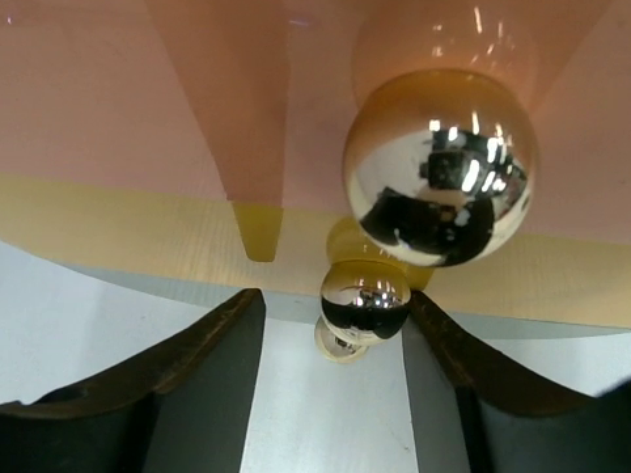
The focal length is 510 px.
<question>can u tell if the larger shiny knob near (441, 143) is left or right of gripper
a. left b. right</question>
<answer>b</answer>
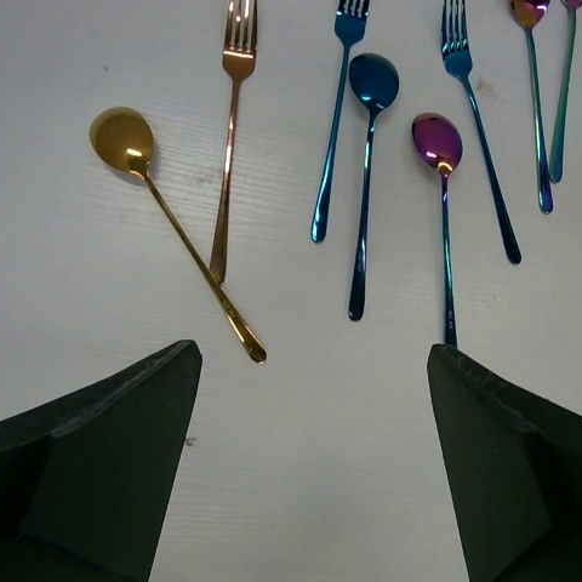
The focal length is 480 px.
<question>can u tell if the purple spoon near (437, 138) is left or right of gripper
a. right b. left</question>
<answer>a</answer>
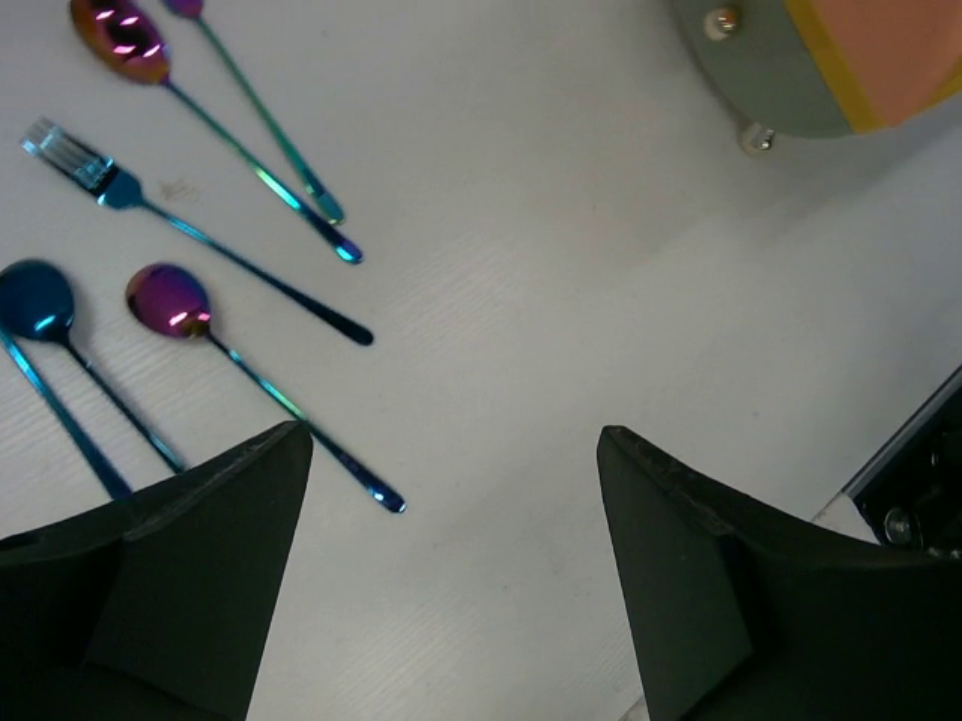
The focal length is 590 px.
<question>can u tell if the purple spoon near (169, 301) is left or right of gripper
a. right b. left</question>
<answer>b</answer>
